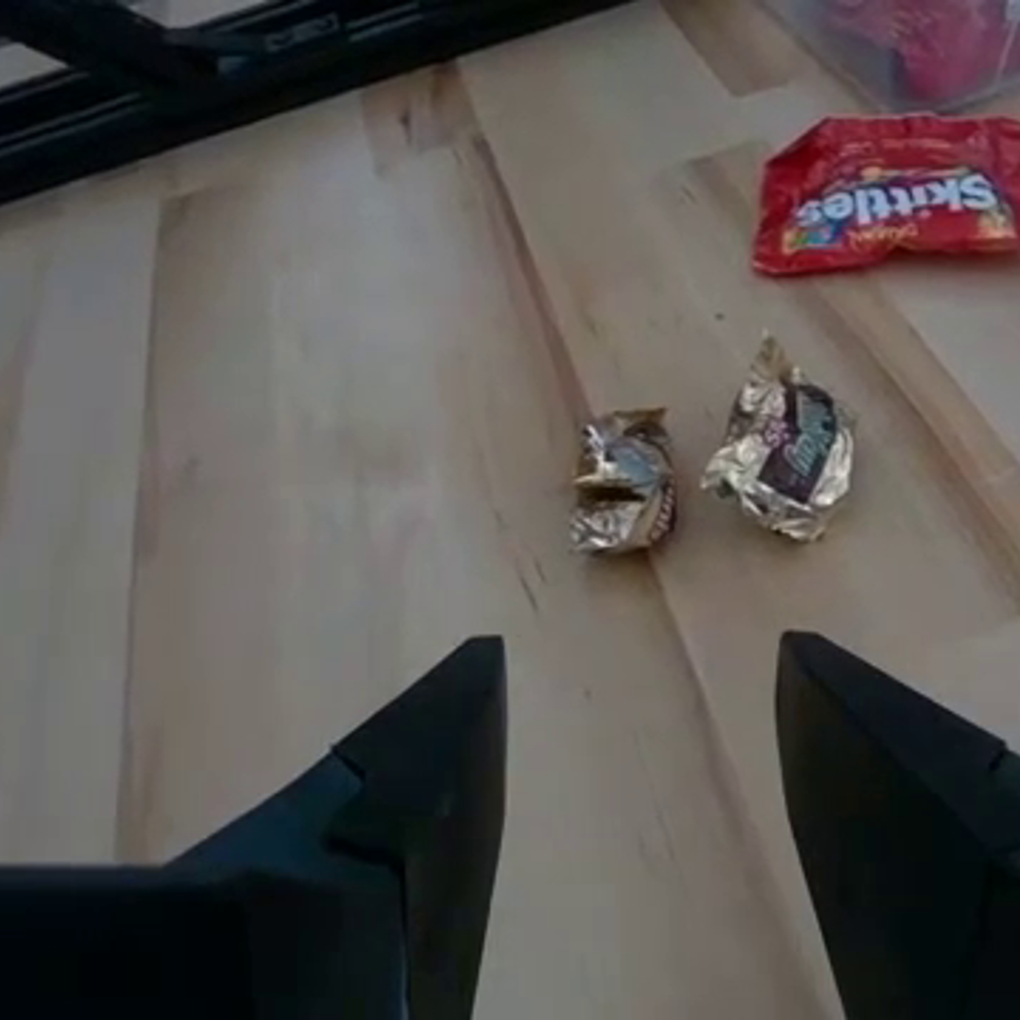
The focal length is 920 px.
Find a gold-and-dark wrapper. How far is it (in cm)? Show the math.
Pixel: (780, 468)
Endpoints: (733, 414), (849, 473)
Size in the image = √((849 − 733)² + (473 − 414)²) = 130 px
Actual size ≈ 3.1 cm
Distance from the camera = focal length × actual size ÷ size in the image = 920 × 3.1 ÷ 130 = 21.9 cm
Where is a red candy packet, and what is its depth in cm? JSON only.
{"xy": [885, 185], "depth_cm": 28.0}
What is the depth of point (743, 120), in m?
0.335
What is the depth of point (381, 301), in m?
0.313
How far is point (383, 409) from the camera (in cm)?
28.1
